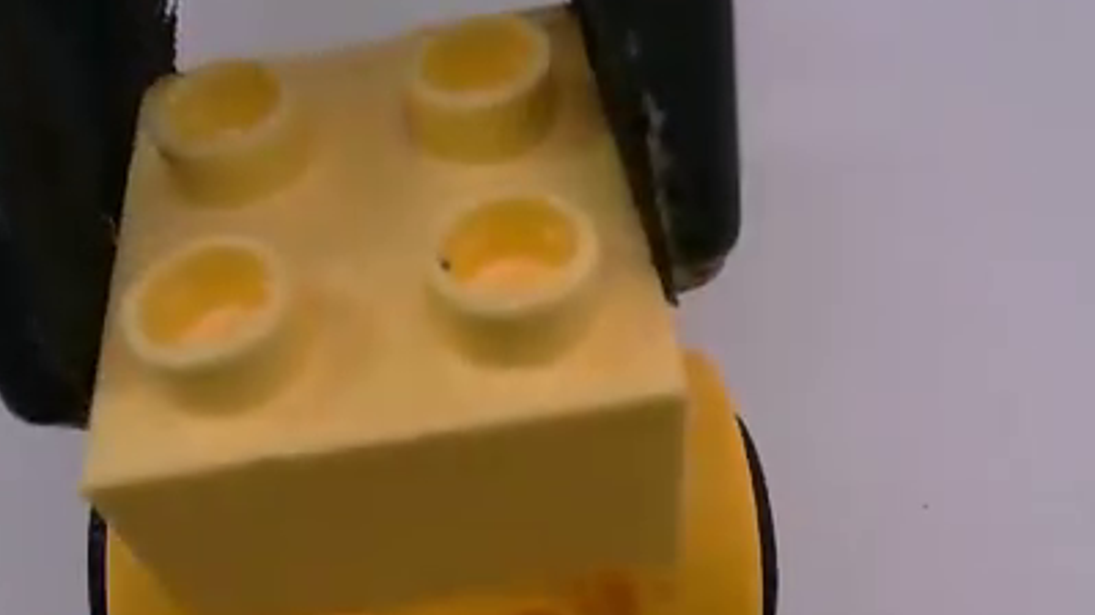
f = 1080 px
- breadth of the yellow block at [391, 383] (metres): 0.03
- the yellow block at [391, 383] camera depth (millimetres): 57
